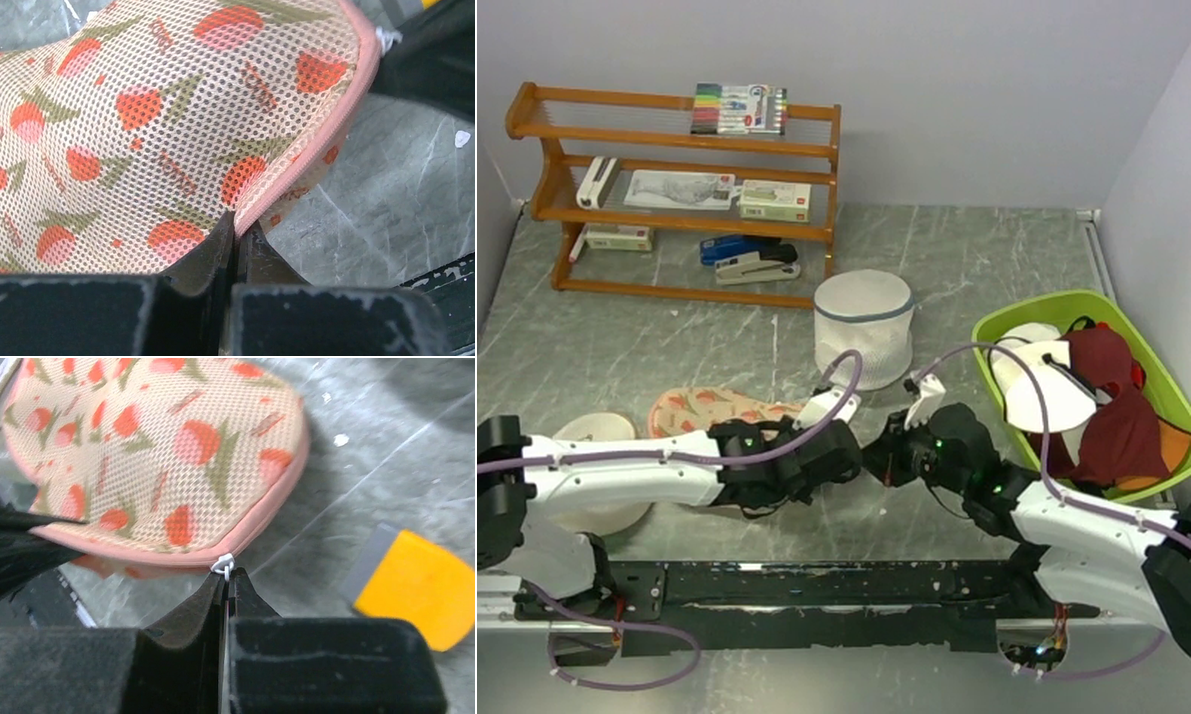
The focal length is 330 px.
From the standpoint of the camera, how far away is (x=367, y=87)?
12.5 cm

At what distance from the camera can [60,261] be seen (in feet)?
0.607

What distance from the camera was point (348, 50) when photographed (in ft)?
0.415

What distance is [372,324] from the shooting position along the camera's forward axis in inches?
1.21

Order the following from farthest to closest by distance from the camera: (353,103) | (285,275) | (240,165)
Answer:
1. (240,165)
2. (353,103)
3. (285,275)

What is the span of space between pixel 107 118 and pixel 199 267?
3.85 inches

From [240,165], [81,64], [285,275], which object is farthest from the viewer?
[81,64]

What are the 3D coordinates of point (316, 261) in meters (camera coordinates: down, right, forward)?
(0.058, 0.055, 0.225)

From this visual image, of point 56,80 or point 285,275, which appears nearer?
point 285,275

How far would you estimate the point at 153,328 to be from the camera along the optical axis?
35mm

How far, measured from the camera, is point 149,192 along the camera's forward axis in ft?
0.518

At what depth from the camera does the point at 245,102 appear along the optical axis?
139 millimetres

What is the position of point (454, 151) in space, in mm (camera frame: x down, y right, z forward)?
(-16, 134, 196)

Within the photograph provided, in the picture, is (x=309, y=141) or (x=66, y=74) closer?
(x=309, y=141)

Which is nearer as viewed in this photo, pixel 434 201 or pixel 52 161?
pixel 52 161

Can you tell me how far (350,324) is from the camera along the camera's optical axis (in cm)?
3.1

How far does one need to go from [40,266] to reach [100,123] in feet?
0.311

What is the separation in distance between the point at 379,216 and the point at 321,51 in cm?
12.7

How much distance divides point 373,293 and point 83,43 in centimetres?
18.6

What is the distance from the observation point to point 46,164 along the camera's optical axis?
6.97 inches

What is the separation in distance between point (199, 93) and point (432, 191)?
15.9cm

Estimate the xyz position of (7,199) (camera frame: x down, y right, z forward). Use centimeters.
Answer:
(1.2, -13.1, 19.6)

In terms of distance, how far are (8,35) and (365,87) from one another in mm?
234
